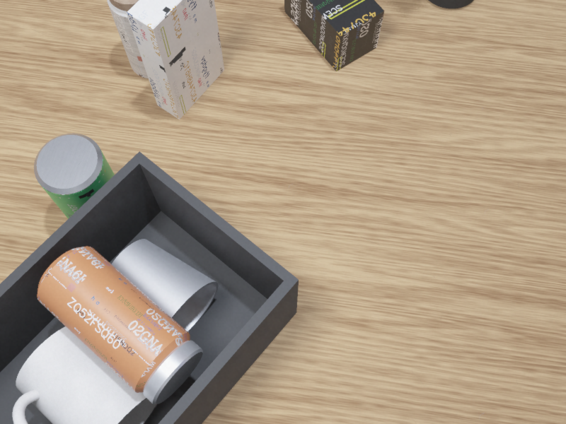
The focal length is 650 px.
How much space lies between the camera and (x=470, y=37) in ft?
2.71

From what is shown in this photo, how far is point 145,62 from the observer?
70.3 centimetres

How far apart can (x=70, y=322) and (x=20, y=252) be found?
19.4 centimetres

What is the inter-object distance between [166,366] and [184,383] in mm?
129

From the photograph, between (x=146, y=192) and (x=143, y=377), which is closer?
(x=143, y=377)

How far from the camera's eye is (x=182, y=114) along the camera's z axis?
0.78 meters

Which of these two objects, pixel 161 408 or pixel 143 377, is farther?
pixel 161 408

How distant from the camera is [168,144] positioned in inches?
30.17

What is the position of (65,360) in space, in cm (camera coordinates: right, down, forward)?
(-19.6, 13.4, 58.4)

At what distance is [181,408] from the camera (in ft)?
1.75

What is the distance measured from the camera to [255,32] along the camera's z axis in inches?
32.63

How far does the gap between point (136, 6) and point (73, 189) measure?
0.19 m

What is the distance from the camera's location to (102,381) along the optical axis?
1.902 ft

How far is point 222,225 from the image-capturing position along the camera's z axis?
1.959 ft

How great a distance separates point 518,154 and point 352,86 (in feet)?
0.69

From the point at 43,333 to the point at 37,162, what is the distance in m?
0.18

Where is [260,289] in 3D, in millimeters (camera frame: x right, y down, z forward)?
(-23, 81, 675)

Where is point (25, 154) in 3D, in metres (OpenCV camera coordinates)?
(-0.302, -0.068, 0.762)

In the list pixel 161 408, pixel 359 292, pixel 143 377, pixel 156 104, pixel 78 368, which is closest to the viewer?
pixel 143 377

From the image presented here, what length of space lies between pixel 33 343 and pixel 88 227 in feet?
0.49

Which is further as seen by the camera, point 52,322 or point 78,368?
point 52,322

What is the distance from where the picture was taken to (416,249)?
0.71m

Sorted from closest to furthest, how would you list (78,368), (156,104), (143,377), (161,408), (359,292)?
(143,377)
(78,368)
(161,408)
(359,292)
(156,104)
